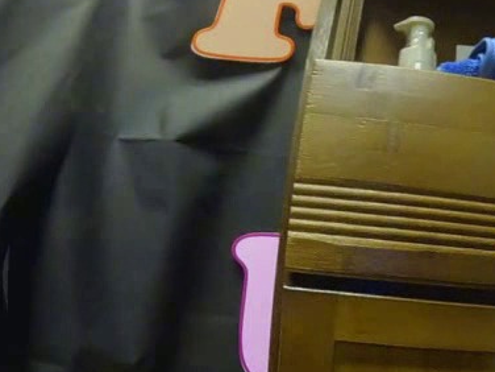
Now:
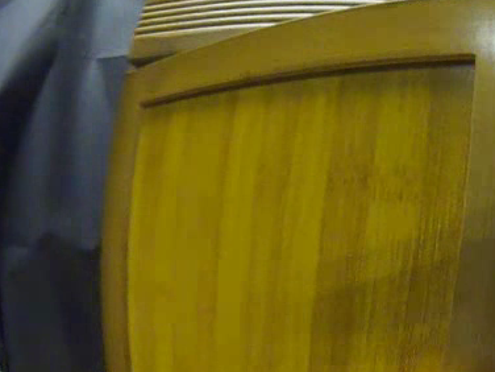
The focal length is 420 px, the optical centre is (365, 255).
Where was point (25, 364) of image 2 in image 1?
out of view
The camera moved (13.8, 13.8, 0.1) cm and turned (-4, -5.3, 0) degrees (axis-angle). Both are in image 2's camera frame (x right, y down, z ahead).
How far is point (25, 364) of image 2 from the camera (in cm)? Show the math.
Same point in image 1: out of view, so can't triangulate
Depth by eye ≈ 47.8 cm
